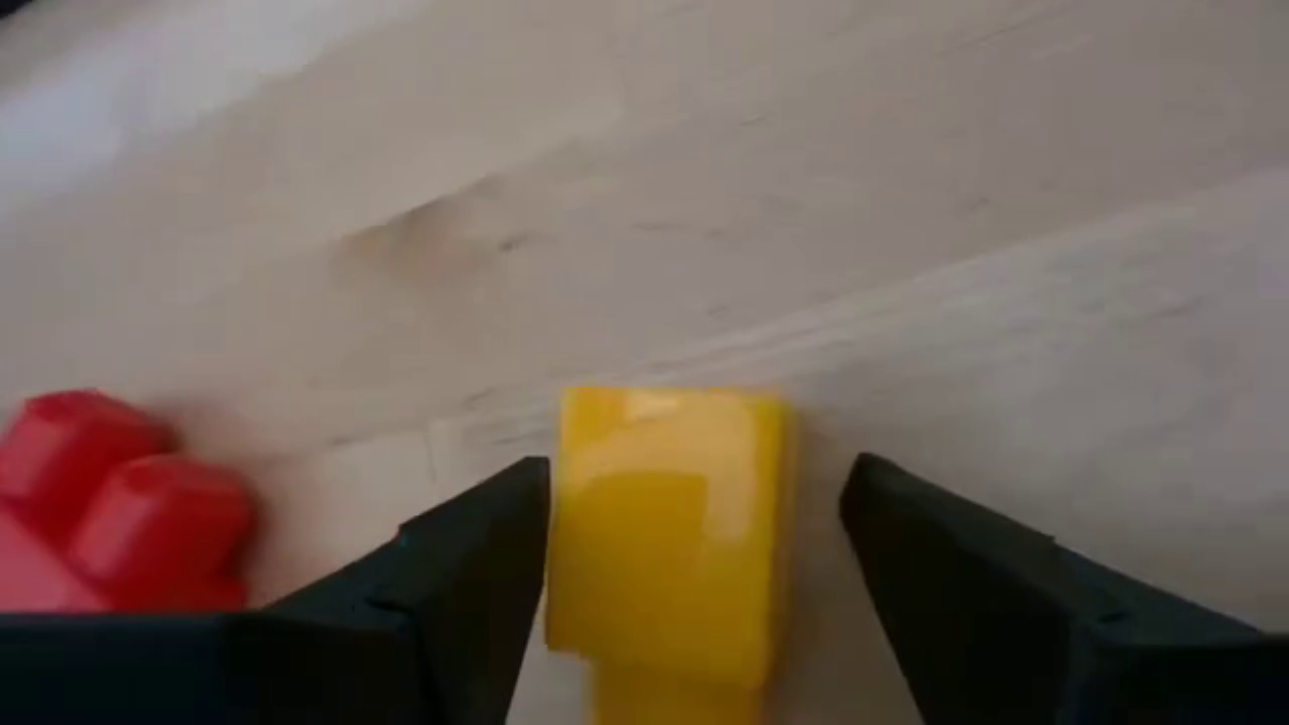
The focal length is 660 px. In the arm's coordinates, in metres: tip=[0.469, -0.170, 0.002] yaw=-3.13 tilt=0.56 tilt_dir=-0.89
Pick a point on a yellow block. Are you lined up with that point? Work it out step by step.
Yellow block: pixel (669, 518)
Spot straight below the gripper: (711, 476)
Gap right in the picture ≈ -0.001 m
Gap up in the picture ≈ -0.005 m
Picture right, in the arm's axes = (cos(yaw), sin(yaw)) = (cos(-3.13), sin(-3.13)) = (-1.000, -0.012)
Picture up, in the arm's axes = (-sin(yaw), cos(yaw)) = (0.012, -1.000)
Move = gap right × picture right + gap up × picture up = -0.001 × (-1.000, -0.012) + (-0.005) × (0.012, -1.000) = (0.001, 0.005) m
New position = tip + move = (0.469, -0.170) + (0.001, 0.005) = (0.470, -0.165) m
Length of the move = √(0.001² + 0.005²) = 0.005 m
Lined up (within 0.02 m)? 0.005 < 0.02, so yes
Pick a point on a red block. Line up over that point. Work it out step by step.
Red block: pixel (111, 512)
Spot straight below the gripper: (711, 476)
Gap right in the picture ≈ -0.113 m
Gap up in the picture ≈ -0.010 m
Picture right, in the arm's axes = (cos(yaw), sin(yaw)) = (cos(-3.13), sin(-3.13)) = (-1.000, -0.012)
Picture up, in the arm's axes = (-sin(yaw), cos(yaw)) = (0.012, -1.000)
Move = gap right × picture right + gap up × picture up = -0.113 × (-1.000, -0.012) + (-0.010) × (0.012, -1.000) = (0.113, 0.011) m
New position = tip + move = (0.469, -0.170) + (0.113, 0.011) = (0.582, -0.159) m
Length of the move = √(0.113² + 0.011²) = 0.114 m
Lined up already (within 0.02 m)? 0.114 ≥ 0.02, so no
